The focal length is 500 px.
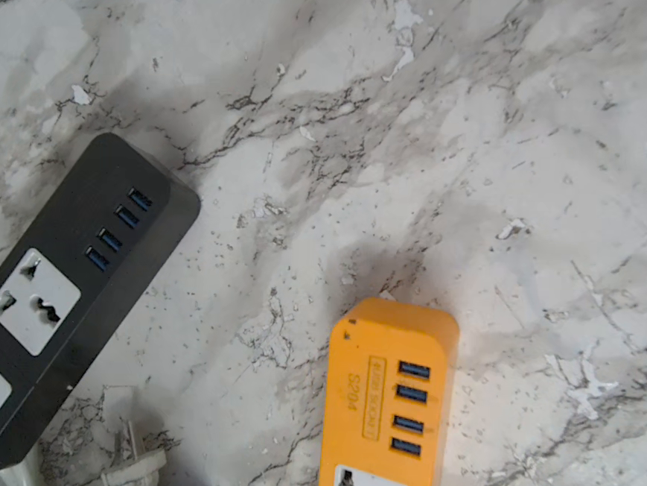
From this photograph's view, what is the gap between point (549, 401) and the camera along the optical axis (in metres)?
0.205

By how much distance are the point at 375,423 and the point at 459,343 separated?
0.161 feet

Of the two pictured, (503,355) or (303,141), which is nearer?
(503,355)

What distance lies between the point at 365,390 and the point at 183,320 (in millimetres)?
118

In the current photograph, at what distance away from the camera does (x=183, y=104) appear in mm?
255

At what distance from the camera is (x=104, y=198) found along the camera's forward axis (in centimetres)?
23.3

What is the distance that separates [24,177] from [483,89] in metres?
0.264

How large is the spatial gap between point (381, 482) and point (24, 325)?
171 millimetres

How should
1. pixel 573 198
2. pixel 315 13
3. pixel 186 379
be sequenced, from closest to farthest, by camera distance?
pixel 573 198 < pixel 315 13 < pixel 186 379

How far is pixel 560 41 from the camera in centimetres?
18.6

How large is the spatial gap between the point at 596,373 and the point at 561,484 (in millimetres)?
49

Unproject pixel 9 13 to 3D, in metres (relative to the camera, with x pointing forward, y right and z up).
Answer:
(0.290, -0.175, 0.119)

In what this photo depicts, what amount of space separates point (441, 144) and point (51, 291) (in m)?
0.183

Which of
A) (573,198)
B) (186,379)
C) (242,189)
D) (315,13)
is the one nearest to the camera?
(573,198)

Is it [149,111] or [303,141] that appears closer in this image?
[303,141]

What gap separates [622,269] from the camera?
0.188m

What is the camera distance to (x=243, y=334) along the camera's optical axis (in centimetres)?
26.0

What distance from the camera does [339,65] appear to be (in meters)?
0.221

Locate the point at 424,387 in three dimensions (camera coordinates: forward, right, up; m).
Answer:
(0.195, 0.040, -0.053)

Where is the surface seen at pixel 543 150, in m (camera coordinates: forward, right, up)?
(0.193, 0.087, 0.033)

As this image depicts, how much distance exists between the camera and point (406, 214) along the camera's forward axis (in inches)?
8.60

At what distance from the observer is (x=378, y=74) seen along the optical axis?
215 millimetres

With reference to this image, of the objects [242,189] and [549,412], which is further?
[242,189]
